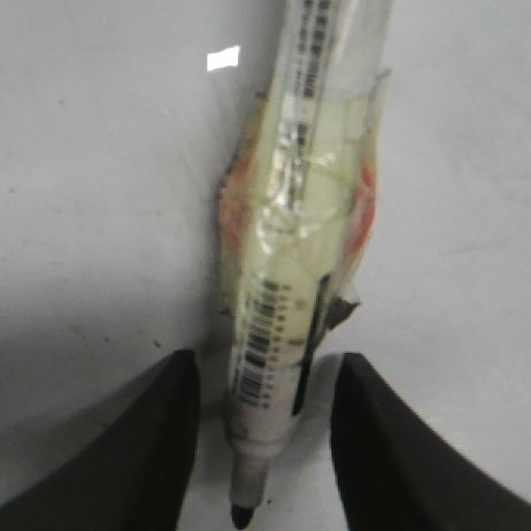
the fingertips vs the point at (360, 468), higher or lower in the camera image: Higher.
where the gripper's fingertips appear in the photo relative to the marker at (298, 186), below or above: Below.
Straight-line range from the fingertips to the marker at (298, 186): 5.2 centimeters.
